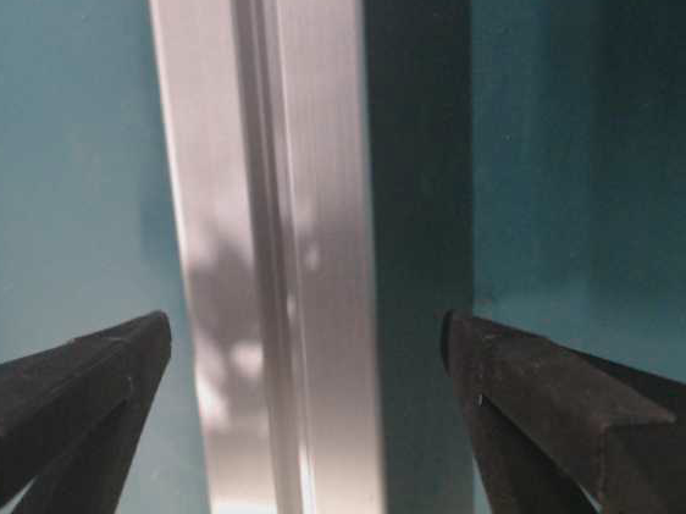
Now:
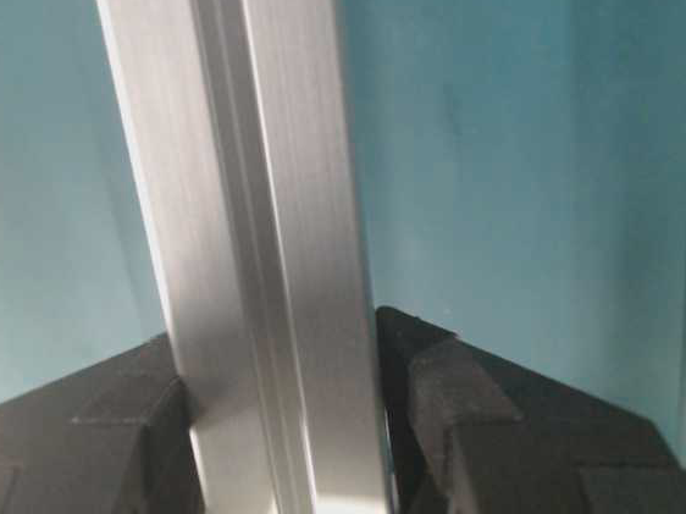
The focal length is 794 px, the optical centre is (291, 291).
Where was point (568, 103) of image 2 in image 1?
out of view
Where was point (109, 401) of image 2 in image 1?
on the gripper
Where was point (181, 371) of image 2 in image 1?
moved
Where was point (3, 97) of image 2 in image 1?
out of view
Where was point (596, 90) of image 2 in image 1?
out of view
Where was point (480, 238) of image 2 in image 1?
out of view
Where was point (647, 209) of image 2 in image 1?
out of view
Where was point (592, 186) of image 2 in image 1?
out of view
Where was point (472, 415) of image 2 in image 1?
on the gripper
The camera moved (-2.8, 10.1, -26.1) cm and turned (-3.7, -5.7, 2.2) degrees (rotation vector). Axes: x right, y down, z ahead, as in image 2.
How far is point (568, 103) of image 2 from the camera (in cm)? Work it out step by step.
In image 1: out of view, so can't triangulate
Depth: about 42.0 cm
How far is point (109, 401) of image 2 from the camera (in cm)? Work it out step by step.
In image 1: it moves with the camera, so can't triangulate
Depth: about 9.7 cm
